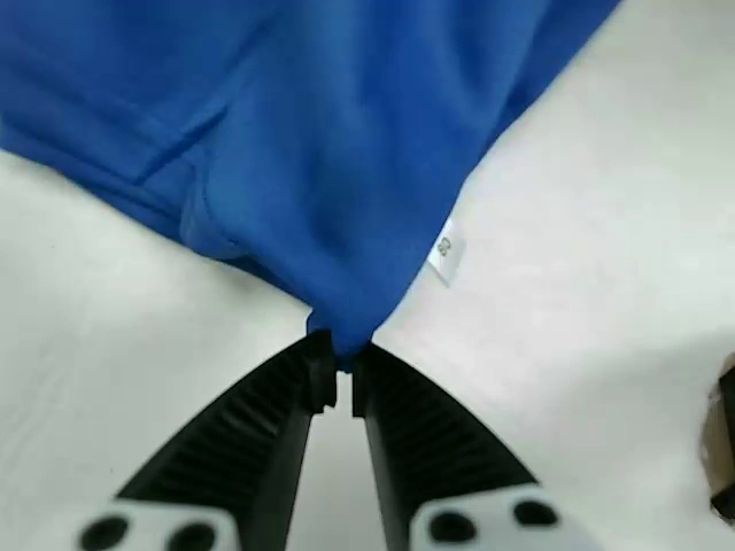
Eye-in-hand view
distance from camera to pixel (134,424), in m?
0.203 meters from the camera.

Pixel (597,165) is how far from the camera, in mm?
The depth is 165 millimeters.

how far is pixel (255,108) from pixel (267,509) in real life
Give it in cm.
Around 11.2 centimeters, point to point.

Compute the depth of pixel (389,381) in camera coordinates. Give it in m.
It's about 0.114 meters away.

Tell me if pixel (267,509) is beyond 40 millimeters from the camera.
yes

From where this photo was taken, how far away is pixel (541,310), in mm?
That's 185 millimeters.

